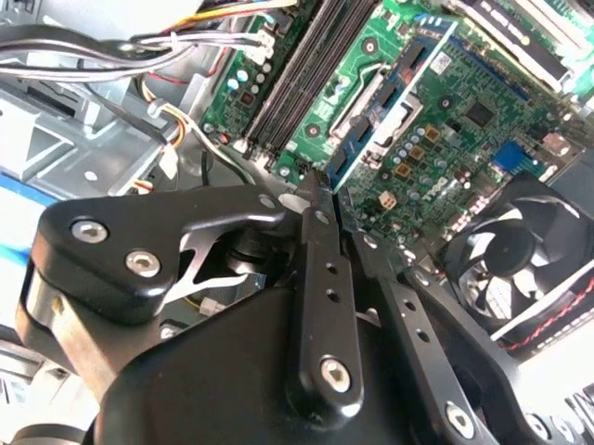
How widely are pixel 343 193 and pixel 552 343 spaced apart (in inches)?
6.15

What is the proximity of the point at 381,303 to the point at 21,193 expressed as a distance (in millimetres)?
159

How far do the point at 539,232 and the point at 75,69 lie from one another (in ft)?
0.954

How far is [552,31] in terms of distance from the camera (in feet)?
0.824

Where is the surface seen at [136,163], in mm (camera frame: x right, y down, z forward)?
(-92, -33, 213)

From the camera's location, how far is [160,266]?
7.6 cm

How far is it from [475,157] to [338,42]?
15.1cm

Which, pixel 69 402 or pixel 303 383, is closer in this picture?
pixel 303 383

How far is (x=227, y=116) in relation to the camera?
0.293m

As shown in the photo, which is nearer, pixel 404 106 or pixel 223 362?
pixel 223 362

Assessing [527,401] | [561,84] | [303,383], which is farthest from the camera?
[561,84]

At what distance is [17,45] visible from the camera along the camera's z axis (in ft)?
0.552

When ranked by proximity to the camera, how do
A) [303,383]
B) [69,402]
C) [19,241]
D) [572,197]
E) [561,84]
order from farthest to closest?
1. [69,402]
2. [572,197]
3. [561,84]
4. [19,241]
5. [303,383]

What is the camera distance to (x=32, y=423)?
1.313ft

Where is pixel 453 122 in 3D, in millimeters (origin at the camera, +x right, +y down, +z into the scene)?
(126, -78, 293)

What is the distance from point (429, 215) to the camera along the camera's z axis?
341mm

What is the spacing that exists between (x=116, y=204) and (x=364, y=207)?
271mm

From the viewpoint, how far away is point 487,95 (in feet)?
0.927

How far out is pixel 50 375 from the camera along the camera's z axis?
43.8cm

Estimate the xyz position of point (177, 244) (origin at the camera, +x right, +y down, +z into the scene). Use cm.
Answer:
(-2.7, 0.6, 8.4)

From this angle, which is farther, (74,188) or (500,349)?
(74,188)

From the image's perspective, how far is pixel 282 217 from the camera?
0.119 meters

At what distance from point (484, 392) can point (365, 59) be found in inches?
9.46
